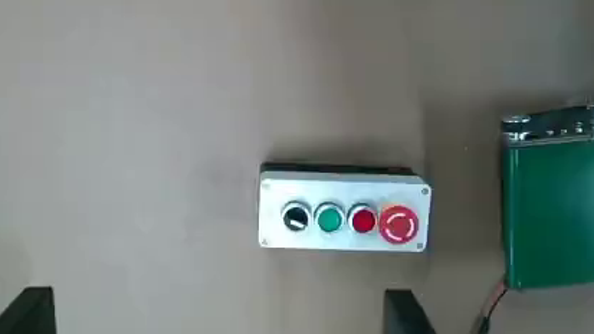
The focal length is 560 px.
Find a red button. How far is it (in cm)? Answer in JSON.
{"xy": [399, 223], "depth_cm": 53.8}
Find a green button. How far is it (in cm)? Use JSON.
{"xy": [328, 213], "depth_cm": 54.8}
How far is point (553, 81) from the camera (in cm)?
60.6
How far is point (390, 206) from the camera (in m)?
0.553
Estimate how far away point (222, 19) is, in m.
0.592
